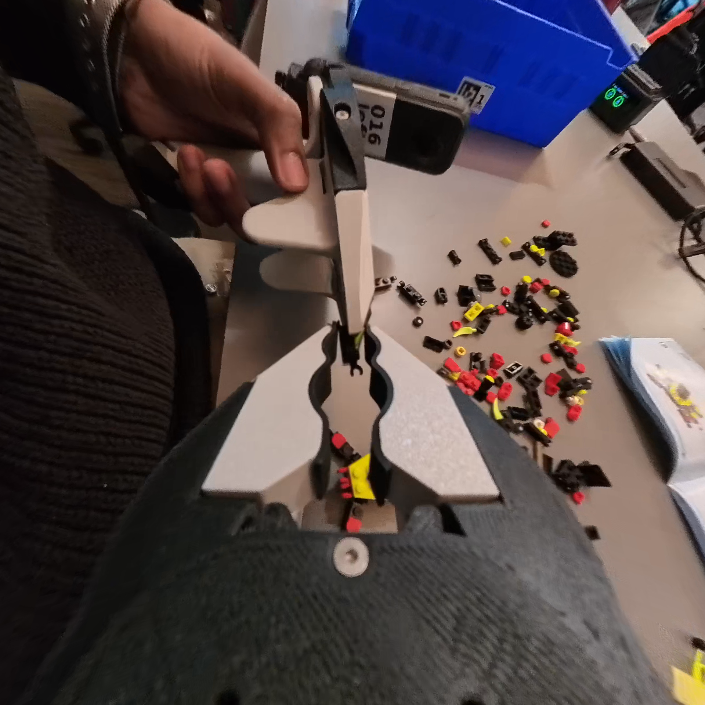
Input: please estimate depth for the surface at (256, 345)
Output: 20.1cm
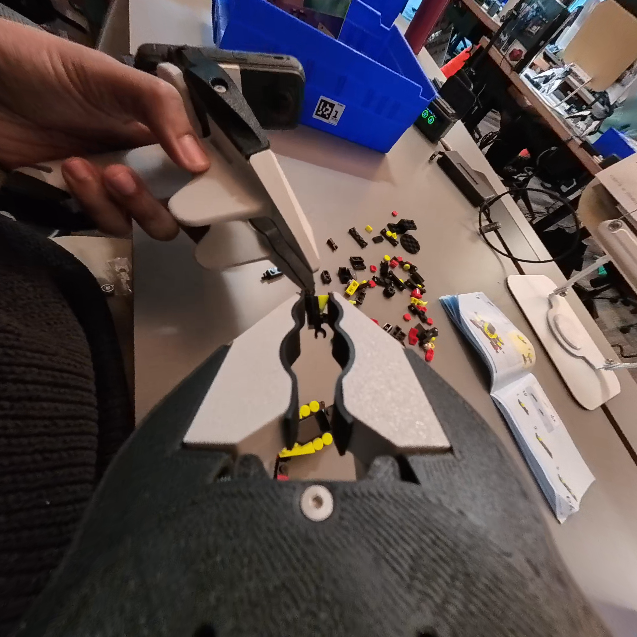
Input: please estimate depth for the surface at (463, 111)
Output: 55.7cm
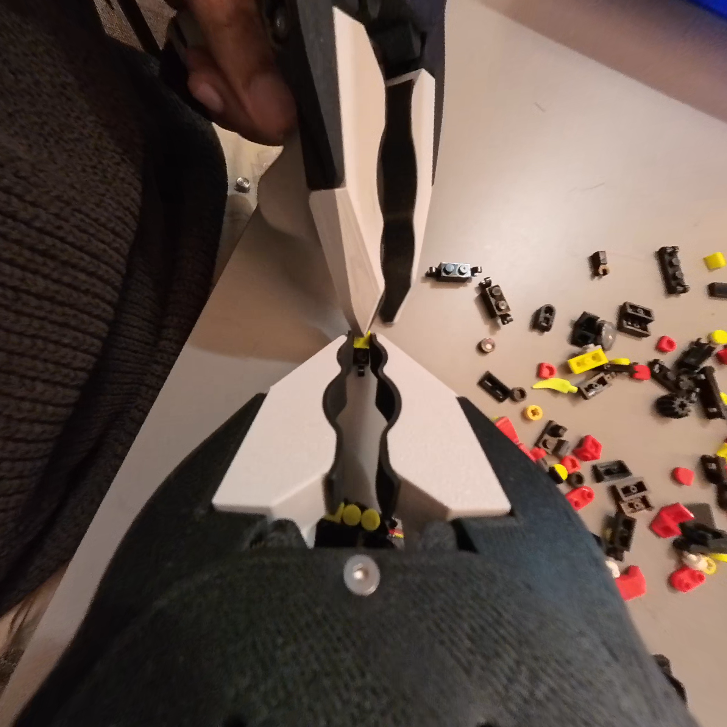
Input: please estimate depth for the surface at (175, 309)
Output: 15.9cm
